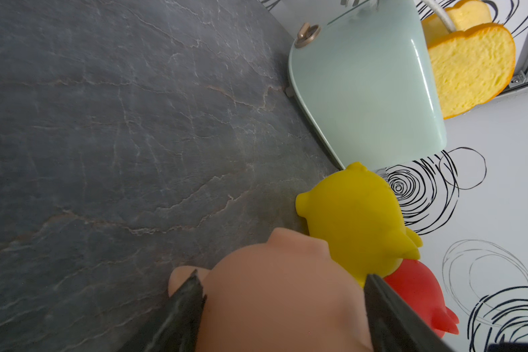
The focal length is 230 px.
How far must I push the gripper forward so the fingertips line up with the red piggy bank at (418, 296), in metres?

0.141

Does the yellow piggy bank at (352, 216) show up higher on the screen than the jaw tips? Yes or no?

yes

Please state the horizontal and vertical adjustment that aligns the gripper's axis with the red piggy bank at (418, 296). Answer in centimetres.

19.7 right and 22.8 down

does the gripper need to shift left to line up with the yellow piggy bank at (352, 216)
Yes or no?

no

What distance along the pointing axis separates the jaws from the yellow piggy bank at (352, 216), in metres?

0.107

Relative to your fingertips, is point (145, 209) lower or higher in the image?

higher

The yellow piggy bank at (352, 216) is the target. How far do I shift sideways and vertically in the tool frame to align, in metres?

0.068 right and 0.061 down

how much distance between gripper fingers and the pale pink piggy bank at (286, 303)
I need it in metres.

0.008

